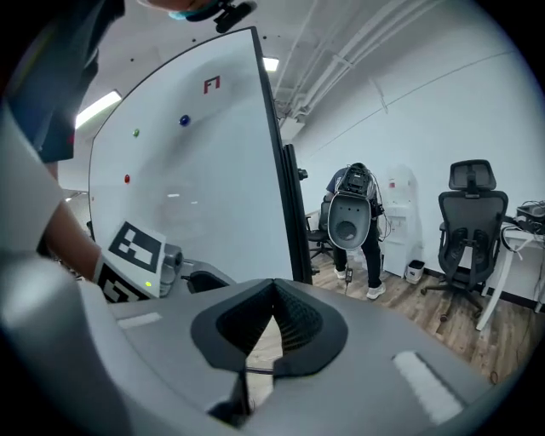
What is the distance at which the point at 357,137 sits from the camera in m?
1.794

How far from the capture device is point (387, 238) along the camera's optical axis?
4.621ft

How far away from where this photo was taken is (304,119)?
327.9 cm

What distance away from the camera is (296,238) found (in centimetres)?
27.1

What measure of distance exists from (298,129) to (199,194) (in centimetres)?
428.2

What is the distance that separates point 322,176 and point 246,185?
286.2 centimetres

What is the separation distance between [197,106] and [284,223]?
0.398 m

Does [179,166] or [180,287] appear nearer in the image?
[180,287]

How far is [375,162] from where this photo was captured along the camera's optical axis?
5.051ft

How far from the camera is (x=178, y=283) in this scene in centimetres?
13.6

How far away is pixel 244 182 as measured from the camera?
0.896ft

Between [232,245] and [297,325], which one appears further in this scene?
[232,245]

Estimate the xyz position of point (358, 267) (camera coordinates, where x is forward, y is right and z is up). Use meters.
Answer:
(1.805, 1.381, -0.873)

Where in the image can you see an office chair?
[471, 224]

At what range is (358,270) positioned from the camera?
1743 millimetres

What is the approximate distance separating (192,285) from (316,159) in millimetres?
3370

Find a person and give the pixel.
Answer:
(372,257)

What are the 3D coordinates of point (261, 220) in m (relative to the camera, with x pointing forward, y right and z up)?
(0.278, -0.026, -0.014)

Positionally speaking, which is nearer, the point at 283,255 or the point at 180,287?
the point at 180,287
